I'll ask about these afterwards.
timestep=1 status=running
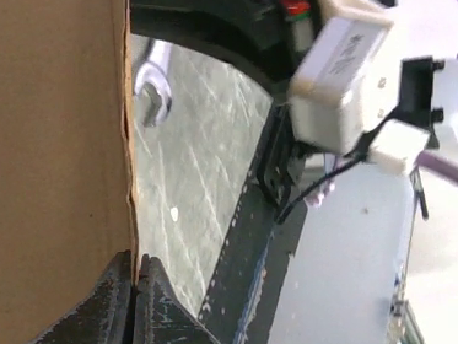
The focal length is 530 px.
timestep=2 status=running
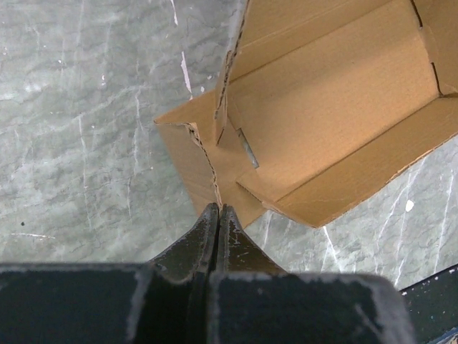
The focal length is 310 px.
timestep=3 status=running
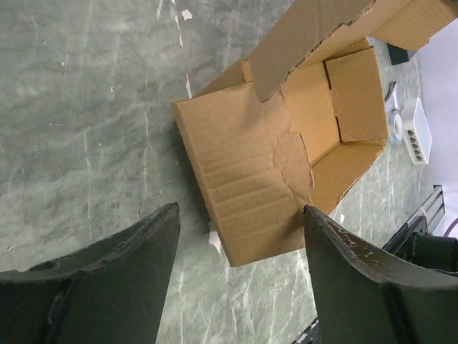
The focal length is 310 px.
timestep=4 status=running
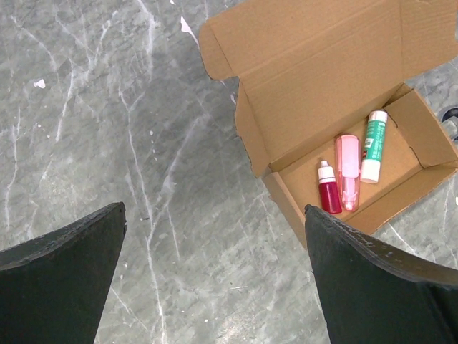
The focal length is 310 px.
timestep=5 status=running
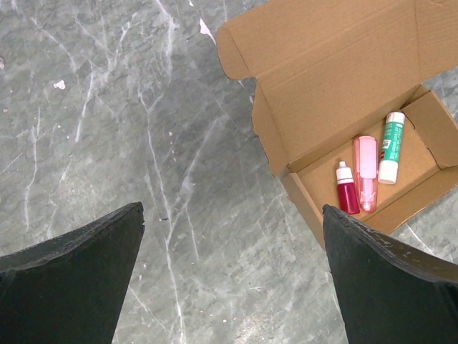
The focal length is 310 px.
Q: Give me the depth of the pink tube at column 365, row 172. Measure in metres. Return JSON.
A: {"value_m": 0.335}
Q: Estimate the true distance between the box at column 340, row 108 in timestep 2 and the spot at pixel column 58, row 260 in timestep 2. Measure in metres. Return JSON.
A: {"value_m": 0.213}
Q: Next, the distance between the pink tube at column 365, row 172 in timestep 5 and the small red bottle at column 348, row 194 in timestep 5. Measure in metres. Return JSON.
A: {"value_m": 0.035}
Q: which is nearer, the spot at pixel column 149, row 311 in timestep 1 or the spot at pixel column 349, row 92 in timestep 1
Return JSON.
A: {"value": "spot at pixel column 149, row 311 in timestep 1"}
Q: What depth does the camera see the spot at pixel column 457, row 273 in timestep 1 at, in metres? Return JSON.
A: {"value_m": 1.647}
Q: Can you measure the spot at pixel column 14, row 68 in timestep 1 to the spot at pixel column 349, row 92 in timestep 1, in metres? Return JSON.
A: {"value_m": 0.122}
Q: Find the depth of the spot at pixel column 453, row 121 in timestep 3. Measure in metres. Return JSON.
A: {"value_m": 0.620}
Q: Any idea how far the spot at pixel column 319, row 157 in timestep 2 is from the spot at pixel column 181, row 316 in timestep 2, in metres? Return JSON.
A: {"value_m": 0.196}
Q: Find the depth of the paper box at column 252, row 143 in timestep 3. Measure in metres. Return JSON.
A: {"value_m": 0.143}
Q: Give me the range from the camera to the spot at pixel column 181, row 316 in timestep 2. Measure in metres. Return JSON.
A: {"value_m": 0.052}
